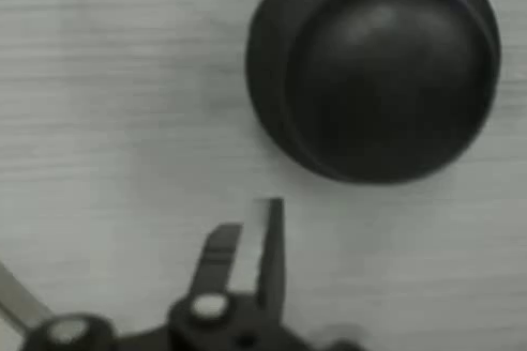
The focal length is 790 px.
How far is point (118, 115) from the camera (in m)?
0.208
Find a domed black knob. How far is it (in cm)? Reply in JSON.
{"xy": [373, 41], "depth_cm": 15.4}
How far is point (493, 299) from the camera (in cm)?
23.7
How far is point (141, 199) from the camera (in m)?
0.217
